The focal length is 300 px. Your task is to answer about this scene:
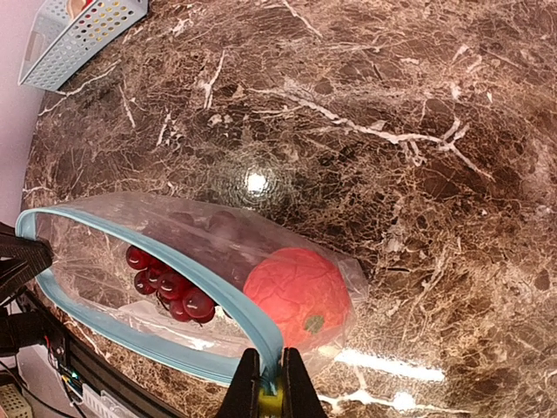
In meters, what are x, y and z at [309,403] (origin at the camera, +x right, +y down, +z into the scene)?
(0.009, 0.047, 0.061)

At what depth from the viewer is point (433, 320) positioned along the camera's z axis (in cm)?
19.6

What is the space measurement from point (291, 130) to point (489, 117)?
6.71 inches

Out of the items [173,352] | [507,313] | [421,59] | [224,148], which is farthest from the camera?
[224,148]

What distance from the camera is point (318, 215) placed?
0.785 ft

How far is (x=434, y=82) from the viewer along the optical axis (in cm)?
20.6

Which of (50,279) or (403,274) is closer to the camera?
(50,279)

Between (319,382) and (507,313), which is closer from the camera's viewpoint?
(507,313)

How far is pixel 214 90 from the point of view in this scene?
0.948 feet

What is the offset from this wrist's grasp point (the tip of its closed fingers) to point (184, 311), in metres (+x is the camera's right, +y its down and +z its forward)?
(-0.050, 0.007, 0.067)

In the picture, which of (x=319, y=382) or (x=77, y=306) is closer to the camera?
(x=77, y=306)

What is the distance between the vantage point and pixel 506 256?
177 millimetres

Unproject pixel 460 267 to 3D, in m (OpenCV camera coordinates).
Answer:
(0.145, 0.044, 0.192)

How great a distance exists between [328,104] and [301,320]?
0.178 m

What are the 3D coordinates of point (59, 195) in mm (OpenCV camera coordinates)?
(-342, -23, 401)

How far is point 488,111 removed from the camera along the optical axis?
0.187 meters

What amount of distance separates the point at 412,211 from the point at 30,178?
0.647m

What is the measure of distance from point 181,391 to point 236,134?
0.283 meters

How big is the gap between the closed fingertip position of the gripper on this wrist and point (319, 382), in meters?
0.171

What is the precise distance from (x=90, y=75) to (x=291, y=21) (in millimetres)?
345

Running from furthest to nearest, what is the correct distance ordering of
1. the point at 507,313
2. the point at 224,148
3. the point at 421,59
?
1. the point at 224,148
2. the point at 421,59
3. the point at 507,313

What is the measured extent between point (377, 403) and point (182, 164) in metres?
0.294

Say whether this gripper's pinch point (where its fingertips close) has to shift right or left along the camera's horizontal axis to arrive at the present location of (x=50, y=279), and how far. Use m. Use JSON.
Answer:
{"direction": "left", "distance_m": 0.140}

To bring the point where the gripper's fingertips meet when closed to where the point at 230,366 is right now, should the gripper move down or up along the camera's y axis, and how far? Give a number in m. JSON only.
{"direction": "down", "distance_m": 0.028}

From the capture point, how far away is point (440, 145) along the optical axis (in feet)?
0.668

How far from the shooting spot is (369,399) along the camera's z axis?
0.209 metres

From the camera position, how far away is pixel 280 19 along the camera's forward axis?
10.43 inches
